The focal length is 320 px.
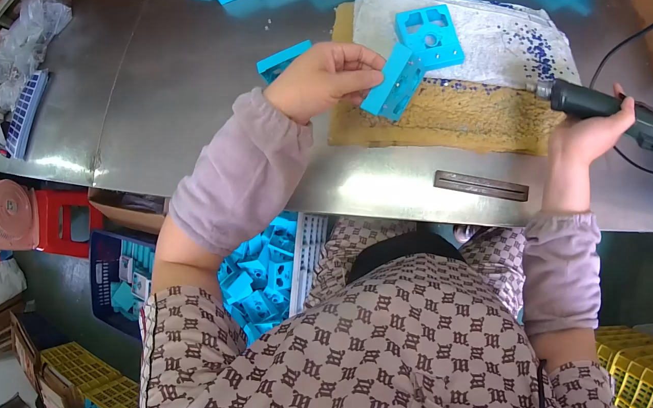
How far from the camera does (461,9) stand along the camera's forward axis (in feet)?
1.280

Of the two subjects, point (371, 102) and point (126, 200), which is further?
point (126, 200)

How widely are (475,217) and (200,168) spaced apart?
0.355 meters

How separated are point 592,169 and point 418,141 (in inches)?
12.57

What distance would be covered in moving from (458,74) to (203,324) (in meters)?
0.441

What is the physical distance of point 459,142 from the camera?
0.402 metres

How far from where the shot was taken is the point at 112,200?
1.138 meters

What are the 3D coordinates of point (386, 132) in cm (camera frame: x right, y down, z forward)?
(8.2, -9.8, 42.1)

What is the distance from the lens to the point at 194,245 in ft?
1.036

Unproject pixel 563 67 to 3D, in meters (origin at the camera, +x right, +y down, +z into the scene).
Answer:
(0.360, -0.211, 0.351)

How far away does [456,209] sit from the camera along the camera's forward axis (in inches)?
16.28

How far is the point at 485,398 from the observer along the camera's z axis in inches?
7.58

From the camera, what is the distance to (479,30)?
387 mm

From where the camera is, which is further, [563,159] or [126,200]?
[126,200]

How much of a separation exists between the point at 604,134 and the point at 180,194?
1.525 feet

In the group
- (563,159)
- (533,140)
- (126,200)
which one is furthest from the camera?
(126,200)

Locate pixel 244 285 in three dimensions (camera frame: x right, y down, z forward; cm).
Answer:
(-24.0, 23.4, 87.3)

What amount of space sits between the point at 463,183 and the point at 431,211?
59mm

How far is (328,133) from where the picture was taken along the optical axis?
17.85 inches

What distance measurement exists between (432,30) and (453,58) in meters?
0.052

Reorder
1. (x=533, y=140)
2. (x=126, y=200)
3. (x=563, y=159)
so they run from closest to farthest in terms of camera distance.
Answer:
(x=563, y=159), (x=533, y=140), (x=126, y=200)

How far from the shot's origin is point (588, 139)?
25.1 centimetres
